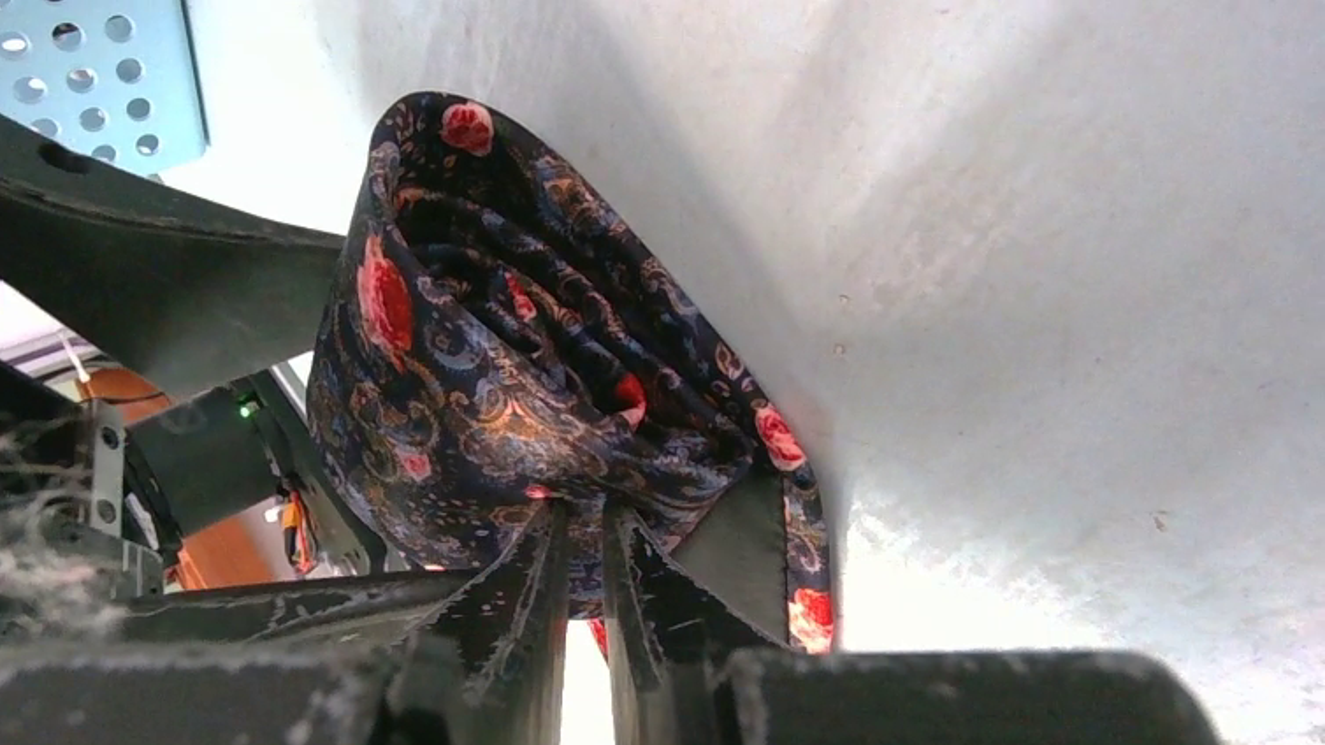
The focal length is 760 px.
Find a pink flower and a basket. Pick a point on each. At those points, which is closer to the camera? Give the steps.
Pink flower: at (784, 450), depth ≈ 12.6 cm
Basket: at (74, 64), depth ≈ 24.4 cm
Depths: 12.6 < 24.4
Closer: pink flower
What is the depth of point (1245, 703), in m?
0.033
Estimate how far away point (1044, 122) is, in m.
0.082
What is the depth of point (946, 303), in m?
0.099
